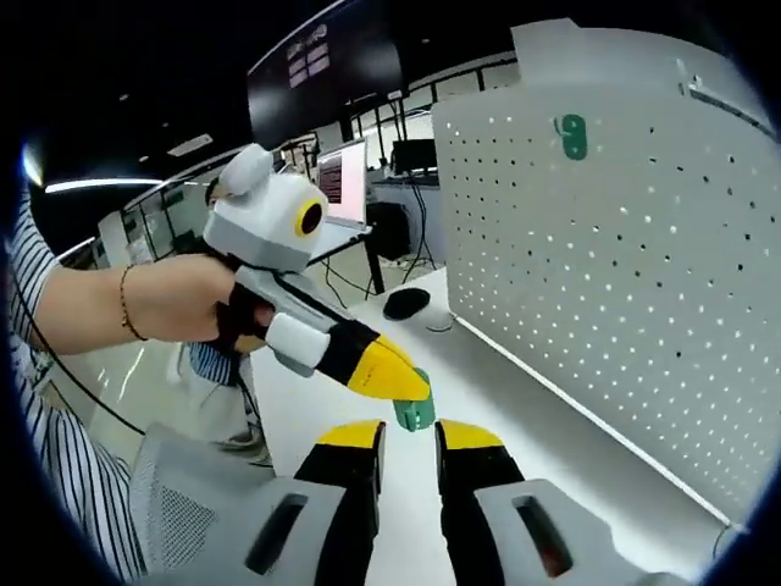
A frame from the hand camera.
open gripper how much for the black mouse @ (405,303), in millimeters?
=> Around 84 mm, I'd say.
What's the depth of the white perforated mounting plate @ (610,244) in this frame, in millimeters?
=> Depth: 180 mm.
